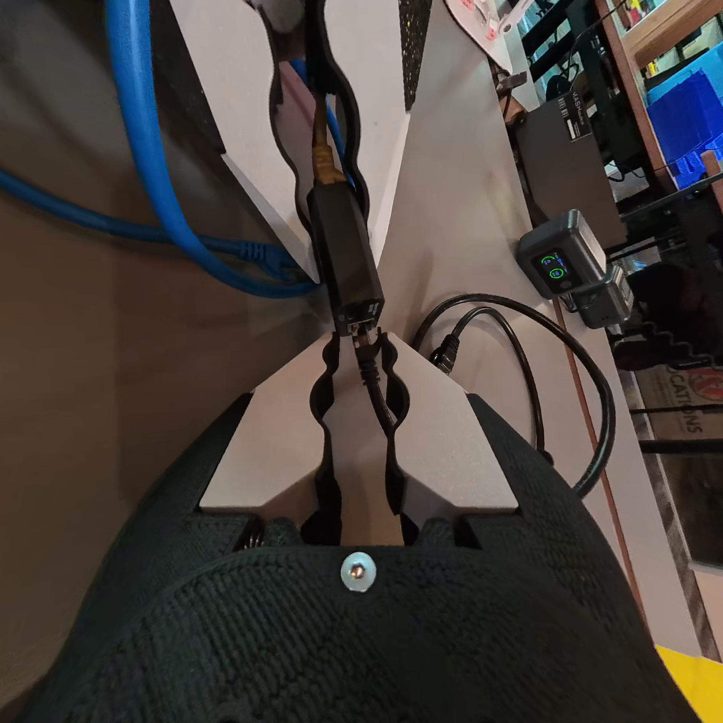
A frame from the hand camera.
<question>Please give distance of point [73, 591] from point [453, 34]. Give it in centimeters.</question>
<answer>Around 58.3 cm.</answer>
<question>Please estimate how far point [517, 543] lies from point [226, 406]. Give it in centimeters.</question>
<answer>Around 11.4 cm.</answer>
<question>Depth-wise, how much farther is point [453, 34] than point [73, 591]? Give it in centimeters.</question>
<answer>Around 27.9 cm.</answer>
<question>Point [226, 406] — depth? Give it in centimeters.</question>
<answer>Around 13.0 cm.</answer>
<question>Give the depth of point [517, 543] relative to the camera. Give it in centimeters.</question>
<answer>Around 5.7 cm.</answer>
